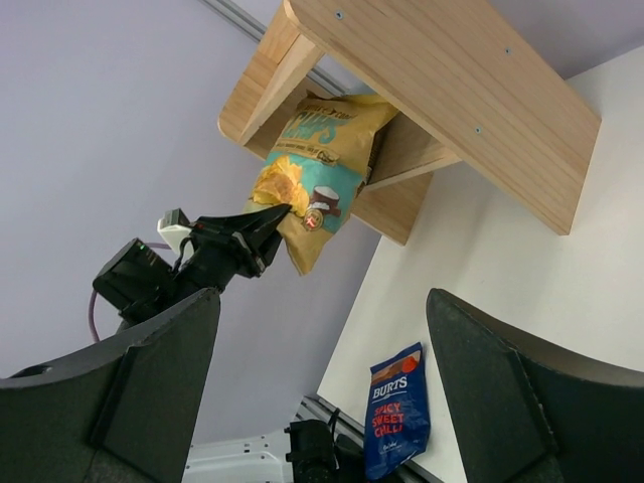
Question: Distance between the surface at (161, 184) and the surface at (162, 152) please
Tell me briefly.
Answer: 7.0 cm or so.

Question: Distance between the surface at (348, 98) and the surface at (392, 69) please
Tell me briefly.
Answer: 13.9 cm or so.

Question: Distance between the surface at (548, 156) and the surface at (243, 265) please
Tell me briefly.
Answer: 43.9 cm or so.

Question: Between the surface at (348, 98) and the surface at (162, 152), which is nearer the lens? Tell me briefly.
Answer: The closer one is the surface at (348, 98).

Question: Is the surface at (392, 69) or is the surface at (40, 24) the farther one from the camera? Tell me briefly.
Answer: My answer is the surface at (40, 24).

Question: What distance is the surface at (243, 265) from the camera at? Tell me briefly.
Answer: Depth: 50.0 cm.

